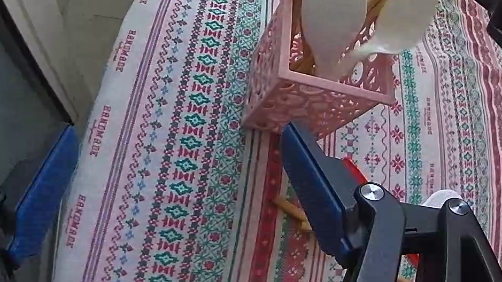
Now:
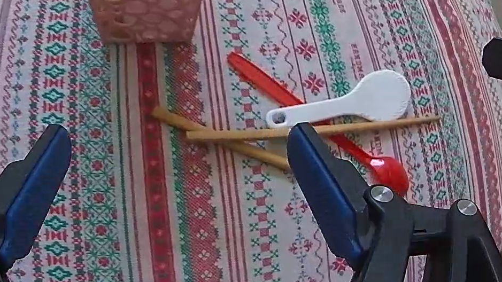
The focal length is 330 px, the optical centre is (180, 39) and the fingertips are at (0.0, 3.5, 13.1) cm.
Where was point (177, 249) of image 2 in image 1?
out of view
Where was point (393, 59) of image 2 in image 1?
[456, 180]
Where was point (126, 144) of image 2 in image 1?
[245, 223]
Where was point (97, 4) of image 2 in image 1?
[270, 103]
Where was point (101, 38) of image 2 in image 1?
[241, 121]
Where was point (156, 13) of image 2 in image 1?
[309, 119]
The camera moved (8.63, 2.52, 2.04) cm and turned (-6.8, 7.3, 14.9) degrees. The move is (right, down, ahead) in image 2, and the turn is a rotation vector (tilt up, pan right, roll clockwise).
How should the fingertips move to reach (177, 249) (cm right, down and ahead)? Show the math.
In image 1: out of view, so can't triangulate
Estimated depth ~ 18.4 cm
Right of the camera ~ -0.2 cm
Down from the camera ~ 13.7 cm
Offset = (right, down, depth) - fingertips = (-0.2, 13.7, 18.4) - (0.0, 3.5, 13.1) = (-0.2, 10.2, 5.3) cm
Would the fingertips close on that exact spot? no
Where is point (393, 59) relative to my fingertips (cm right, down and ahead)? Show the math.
In image 1: (456, 180)
Lens distortion: too large to triangulate
Estimated depth ~ 25.8 cm
Right of the camera ~ 19.7 cm
Down from the camera ~ 1.8 cm
Offset = (right, down, depth) - fingertips = (19.7, 1.8, 25.8) - (0.0, 3.5, 13.1) = (19.7, -1.7, 12.7) cm
Would the fingertips close on that exact spot? no
